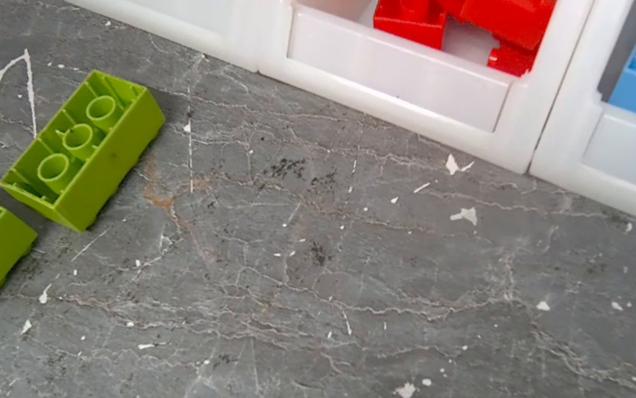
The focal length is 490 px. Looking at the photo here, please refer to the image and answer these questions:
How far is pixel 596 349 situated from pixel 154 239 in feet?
0.599

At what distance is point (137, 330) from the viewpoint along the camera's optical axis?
0.202m

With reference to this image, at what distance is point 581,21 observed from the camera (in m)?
0.153

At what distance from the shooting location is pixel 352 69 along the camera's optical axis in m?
0.200

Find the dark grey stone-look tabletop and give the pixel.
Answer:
[383,317]

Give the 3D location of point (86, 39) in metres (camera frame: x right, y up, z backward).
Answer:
(-0.125, 0.079, -0.299)

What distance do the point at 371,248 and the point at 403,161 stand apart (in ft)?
0.140

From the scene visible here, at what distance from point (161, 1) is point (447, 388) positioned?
199 mm

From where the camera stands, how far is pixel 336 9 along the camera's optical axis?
0.783 feet

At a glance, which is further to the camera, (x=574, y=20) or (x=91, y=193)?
(x=91, y=193)

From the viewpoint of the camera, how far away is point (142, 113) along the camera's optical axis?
0.239 metres

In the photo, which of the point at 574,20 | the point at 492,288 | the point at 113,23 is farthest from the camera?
the point at 113,23

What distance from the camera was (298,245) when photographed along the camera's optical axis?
208mm

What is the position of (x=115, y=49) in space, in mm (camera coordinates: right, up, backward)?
(-106, 73, -290)

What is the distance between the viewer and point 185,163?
241mm

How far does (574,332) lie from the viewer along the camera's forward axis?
16.8 cm

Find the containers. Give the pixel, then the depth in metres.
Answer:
(383, 72), 0.194 metres

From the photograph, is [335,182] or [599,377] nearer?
[599,377]

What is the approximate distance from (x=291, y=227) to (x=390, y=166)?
0.051 m
